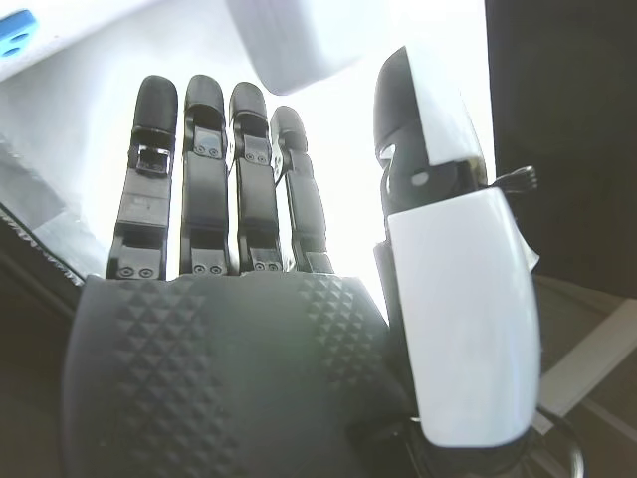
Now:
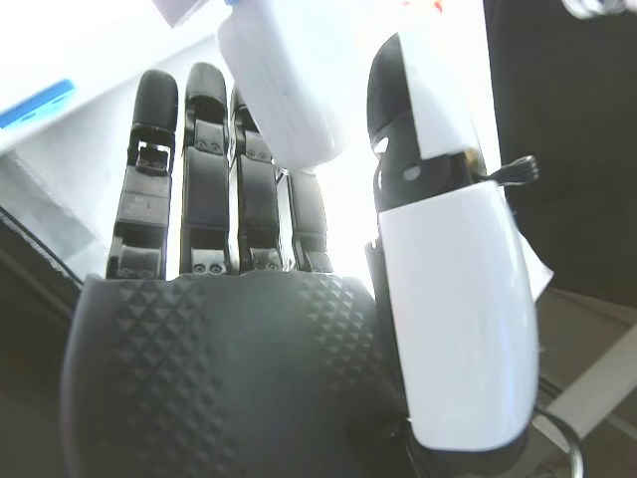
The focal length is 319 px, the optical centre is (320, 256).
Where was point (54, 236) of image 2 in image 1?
[19, 202]
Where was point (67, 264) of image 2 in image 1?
[35, 233]
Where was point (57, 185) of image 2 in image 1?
[22, 145]
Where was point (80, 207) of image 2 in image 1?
[48, 171]
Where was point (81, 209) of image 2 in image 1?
[49, 173]
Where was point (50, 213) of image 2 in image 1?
[15, 176]
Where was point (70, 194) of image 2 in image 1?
[37, 156]
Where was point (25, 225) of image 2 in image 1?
out of view
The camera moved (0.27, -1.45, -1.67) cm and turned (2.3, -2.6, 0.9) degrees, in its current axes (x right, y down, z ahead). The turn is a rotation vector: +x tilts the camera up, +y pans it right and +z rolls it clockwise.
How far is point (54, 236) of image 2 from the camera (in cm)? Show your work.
Match in image 1: (19, 202)
Lens distortion: too large to triangulate
Estimated depth ~ 31.4 cm
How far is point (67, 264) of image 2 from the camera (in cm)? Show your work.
Match in image 1: (35, 233)
Lens distortion: too large to triangulate
Estimated depth ~ 32.6 cm
